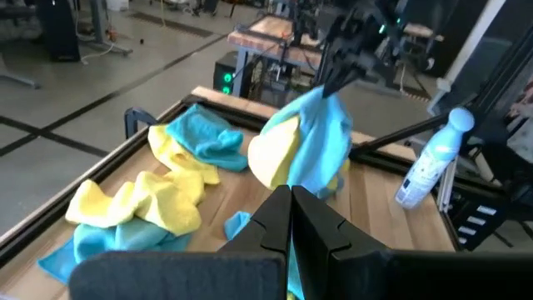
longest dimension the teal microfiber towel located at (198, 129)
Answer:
196 mm
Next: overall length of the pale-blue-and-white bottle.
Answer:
245 mm
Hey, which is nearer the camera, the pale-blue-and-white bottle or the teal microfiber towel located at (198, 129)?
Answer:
The pale-blue-and-white bottle
